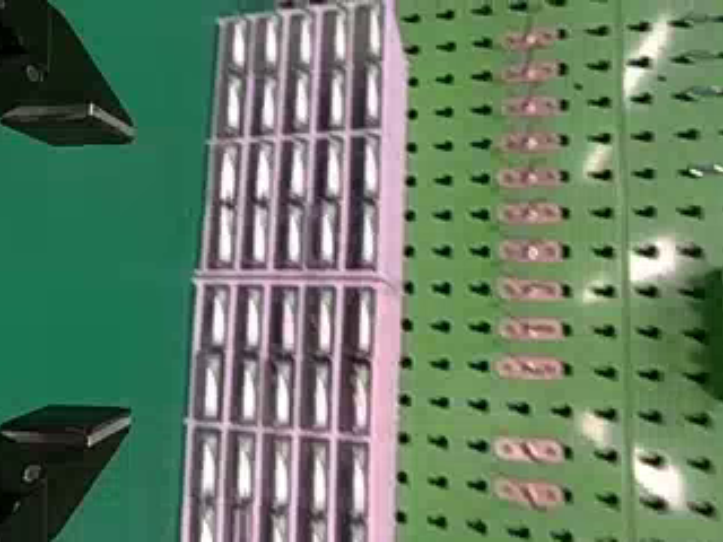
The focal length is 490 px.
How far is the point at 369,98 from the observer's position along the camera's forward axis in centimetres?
54.0

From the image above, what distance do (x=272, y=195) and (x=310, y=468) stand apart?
30.4 centimetres

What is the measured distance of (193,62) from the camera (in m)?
0.557

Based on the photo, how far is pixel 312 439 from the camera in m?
0.515

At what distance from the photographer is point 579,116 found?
25.35 inches

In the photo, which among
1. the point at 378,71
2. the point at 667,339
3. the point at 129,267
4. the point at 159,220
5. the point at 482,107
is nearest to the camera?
the point at 129,267

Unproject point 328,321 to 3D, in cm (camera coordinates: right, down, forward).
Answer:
(-3.5, 5.4, 51.7)

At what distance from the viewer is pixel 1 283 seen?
33.0 centimetres

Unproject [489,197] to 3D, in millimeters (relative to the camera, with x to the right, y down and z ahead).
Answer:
(169, -98, 655)

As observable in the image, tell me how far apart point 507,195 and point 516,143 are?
72 millimetres

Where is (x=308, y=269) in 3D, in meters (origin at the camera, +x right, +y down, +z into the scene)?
(-0.058, -0.001, 0.534)

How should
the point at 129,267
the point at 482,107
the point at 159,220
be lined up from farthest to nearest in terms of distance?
the point at 482,107, the point at 159,220, the point at 129,267

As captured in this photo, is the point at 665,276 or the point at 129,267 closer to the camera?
the point at 129,267

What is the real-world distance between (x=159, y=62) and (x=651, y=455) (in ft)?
2.303

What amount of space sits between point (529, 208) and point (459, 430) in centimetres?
30.0

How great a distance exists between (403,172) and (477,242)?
0.445 feet

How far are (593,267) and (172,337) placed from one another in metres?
0.507

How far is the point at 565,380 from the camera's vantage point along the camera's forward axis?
23.73 inches

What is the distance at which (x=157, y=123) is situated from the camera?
0.496 metres

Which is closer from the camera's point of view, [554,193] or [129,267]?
[129,267]

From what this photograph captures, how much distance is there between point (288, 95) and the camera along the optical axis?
0.574m

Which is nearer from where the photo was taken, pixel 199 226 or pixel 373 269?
pixel 373 269

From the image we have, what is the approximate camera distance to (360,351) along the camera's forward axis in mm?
509
